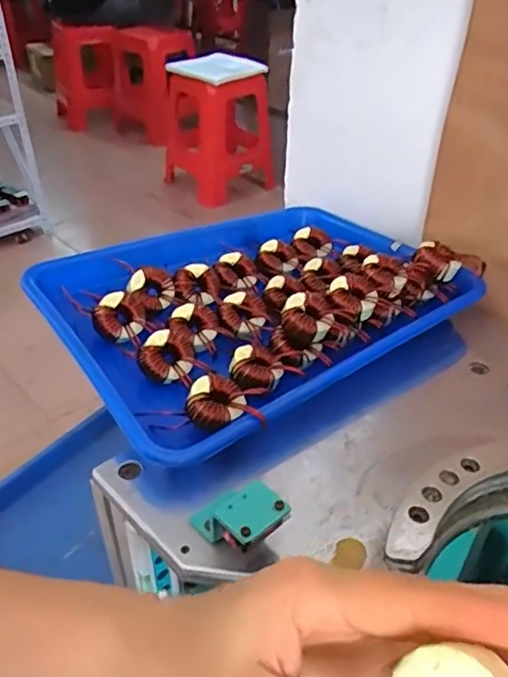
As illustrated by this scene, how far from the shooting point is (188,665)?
200mm

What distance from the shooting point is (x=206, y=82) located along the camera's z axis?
8.957 ft

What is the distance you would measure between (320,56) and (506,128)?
0.761 ft

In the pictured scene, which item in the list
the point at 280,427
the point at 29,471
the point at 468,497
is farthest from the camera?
the point at 29,471

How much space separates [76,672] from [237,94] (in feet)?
9.301

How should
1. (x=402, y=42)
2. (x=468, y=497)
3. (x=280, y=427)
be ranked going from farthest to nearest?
(x=402, y=42) → (x=280, y=427) → (x=468, y=497)

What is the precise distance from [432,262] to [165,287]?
0.735ft

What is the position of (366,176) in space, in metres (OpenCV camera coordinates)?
(0.127, -0.182, 0.691)

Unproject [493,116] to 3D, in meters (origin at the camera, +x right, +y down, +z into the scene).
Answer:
(0.185, -0.171, 0.474)

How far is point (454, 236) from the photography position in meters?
0.543

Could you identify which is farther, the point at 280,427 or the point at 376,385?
the point at 376,385

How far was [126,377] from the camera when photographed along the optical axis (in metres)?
0.456

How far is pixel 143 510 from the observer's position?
1.211 feet

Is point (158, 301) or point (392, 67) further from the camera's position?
point (392, 67)

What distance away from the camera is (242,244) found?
626 millimetres

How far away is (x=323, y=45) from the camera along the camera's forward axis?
2.010ft

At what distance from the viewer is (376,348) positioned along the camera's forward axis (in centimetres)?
44.4

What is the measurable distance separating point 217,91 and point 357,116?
2311 mm

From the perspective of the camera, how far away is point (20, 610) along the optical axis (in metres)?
0.258

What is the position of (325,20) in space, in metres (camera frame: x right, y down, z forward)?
(0.069, -0.305, 0.596)

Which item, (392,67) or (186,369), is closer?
(186,369)

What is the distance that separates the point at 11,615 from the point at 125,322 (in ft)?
0.861

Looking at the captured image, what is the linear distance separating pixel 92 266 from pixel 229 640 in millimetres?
389
